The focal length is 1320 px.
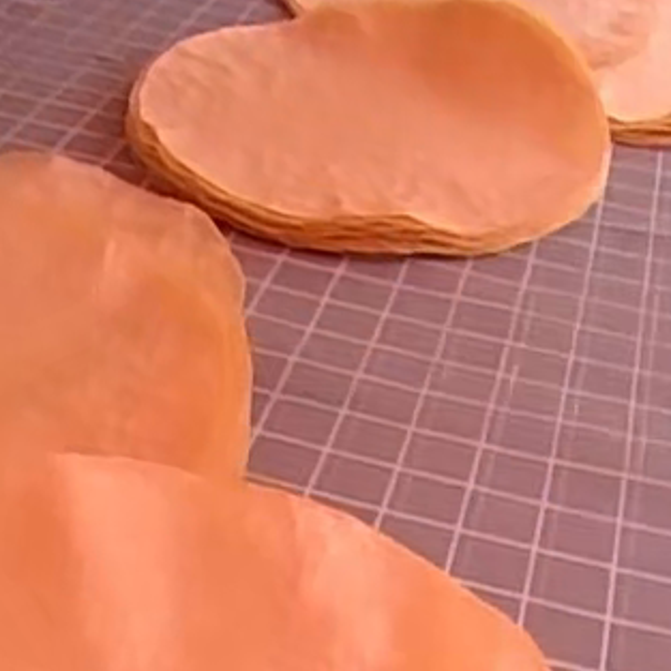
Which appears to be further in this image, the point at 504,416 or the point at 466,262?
the point at 466,262

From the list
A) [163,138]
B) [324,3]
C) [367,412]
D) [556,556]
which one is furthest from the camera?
[324,3]

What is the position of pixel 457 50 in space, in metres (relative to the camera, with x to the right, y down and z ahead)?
(0.099, -0.232, 1.053)

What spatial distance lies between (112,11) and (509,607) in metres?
0.745

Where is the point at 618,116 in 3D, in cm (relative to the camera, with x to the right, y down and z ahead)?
(23.0, -17.7, 104.9)

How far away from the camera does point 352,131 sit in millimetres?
968

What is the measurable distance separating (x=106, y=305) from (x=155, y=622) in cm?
25.0

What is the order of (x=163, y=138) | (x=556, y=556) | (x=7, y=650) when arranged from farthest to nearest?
(x=163, y=138) → (x=556, y=556) → (x=7, y=650)

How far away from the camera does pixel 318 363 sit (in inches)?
30.50

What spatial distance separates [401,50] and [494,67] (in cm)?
7.7

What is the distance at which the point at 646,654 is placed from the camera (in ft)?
2.040

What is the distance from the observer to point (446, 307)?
0.834 metres

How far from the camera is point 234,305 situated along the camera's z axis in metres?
0.780

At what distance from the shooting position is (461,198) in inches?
35.73

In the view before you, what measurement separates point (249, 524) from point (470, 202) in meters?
0.361

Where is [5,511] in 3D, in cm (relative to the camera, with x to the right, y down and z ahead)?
(-14.6, 7.7, 59.9)

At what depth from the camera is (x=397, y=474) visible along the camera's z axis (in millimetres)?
704

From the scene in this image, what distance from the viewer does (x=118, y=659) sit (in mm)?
571

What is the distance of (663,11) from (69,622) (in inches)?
36.35

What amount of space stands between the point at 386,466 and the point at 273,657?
0.493 feet

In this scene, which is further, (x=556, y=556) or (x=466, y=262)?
(x=466, y=262)

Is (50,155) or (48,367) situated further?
(50,155)

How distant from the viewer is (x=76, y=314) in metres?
0.776
